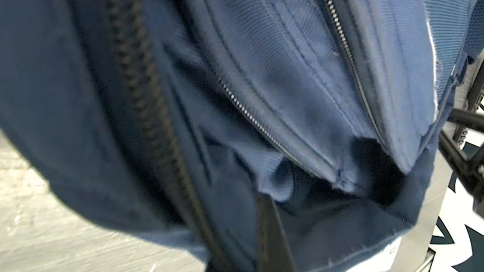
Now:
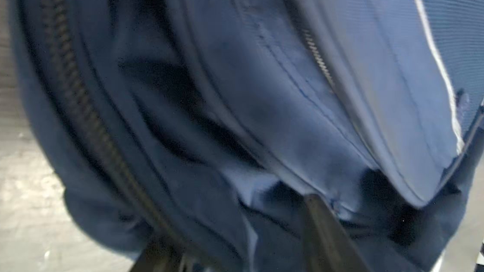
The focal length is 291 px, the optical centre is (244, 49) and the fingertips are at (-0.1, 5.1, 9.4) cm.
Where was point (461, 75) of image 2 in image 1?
[438, 43]
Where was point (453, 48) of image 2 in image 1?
[432, 14]
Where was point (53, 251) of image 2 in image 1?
[24, 215]
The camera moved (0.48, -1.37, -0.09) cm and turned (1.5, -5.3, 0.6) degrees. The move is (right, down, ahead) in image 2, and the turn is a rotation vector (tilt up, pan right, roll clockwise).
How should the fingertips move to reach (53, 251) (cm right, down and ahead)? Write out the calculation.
Match in image 1: (24, 215)
Lens distortion: small
Corrected for the turn = (24, 215) rotated by (-1.5, 5.3, -0.6) degrees = (62, 217)
Parallax in y = 217 - 251 = -34 px
Pixels from centre = 217 - 49 = 168 px
Depth = (focal length * move down - pixels from centre * move ahead) / parallax = (291 * (-1.37) - 168 * (-0.09)) / (-34) = (-398.67 - (-15.12)) / (-34) = -383.55 / (-34) = 11.3 cm
Right of the camera ~ -7.5 cm
Down from the camera ~ 7.4 cm
Offset = (right, down, depth) - fingertips = (-7.5, 7.4, 11.3) - (-0.1, 5.1, 9.4) = (-7.4, 2.3, 1.9) cm
Would the fingertips close on that exact spot? no
